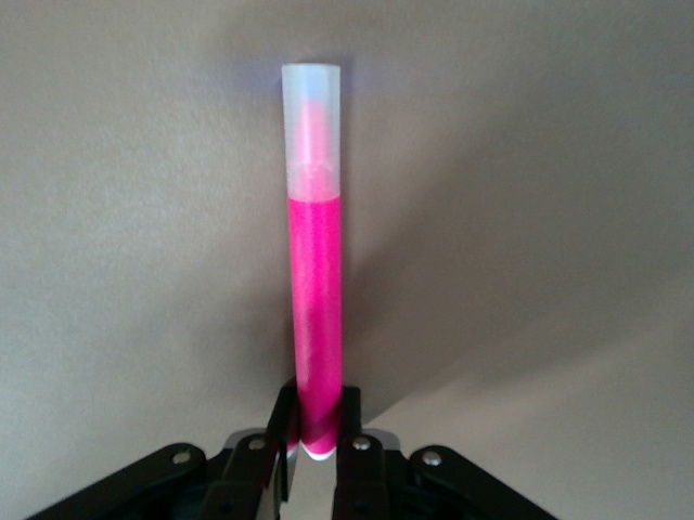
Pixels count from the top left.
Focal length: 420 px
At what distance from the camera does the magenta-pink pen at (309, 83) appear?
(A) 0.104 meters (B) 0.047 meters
A
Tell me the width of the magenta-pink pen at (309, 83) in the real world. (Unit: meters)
0.014 meters
